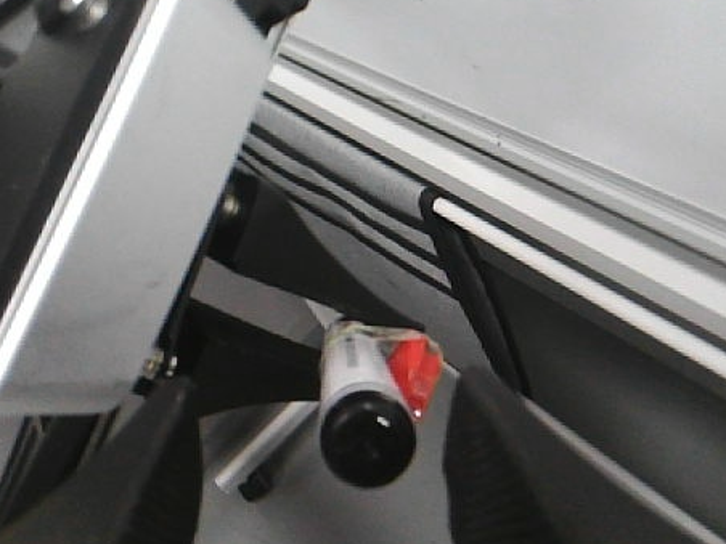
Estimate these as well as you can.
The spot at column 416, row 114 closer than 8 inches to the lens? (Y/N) N
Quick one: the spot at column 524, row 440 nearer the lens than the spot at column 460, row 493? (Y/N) Y
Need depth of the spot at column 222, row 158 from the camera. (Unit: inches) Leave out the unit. 4.7
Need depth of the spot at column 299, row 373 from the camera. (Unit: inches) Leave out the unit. 8.3
